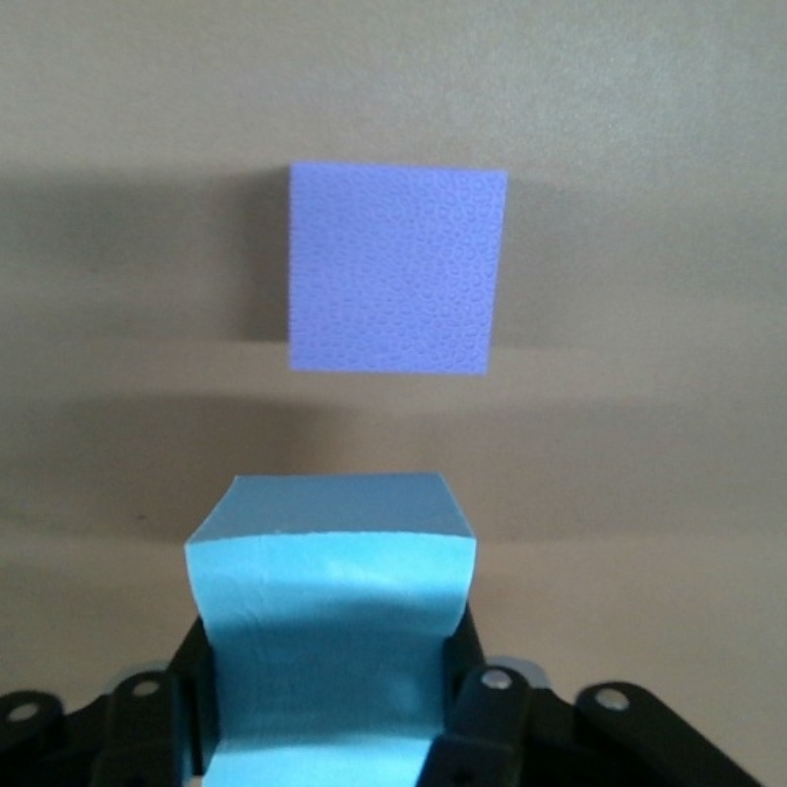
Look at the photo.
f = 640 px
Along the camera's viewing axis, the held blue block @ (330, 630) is 13.2 centimeters out.
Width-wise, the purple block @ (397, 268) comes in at 5.9 centimeters.
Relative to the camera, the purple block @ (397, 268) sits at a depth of 17.7 centimeters.
